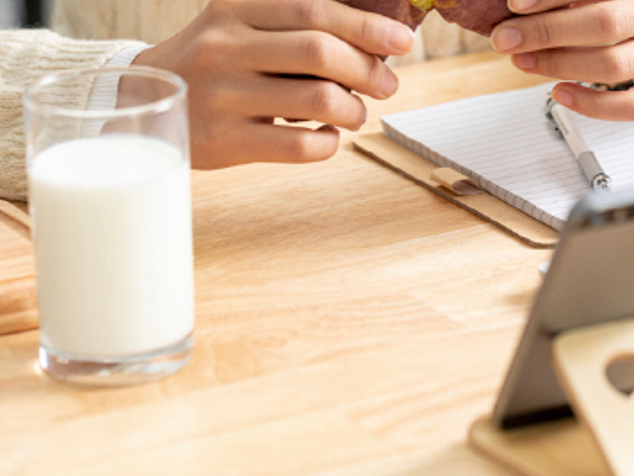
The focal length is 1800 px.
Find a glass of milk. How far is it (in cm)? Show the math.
Location: (109, 223)
Opposite edges: (105, 70), (116, 384)
Apparent span = √((116 - 105)² + (384 - 70)²) = 314 px
Physical span ≈ 12.3 cm
Distance = focal length × physical span / apparent span = 1800 × 12.3 / 314 = 70.5 cm
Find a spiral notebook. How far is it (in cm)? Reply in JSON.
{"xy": [552, 170], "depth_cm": 89.8}
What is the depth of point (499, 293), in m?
0.783
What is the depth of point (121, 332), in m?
0.708
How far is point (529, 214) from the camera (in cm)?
85.6
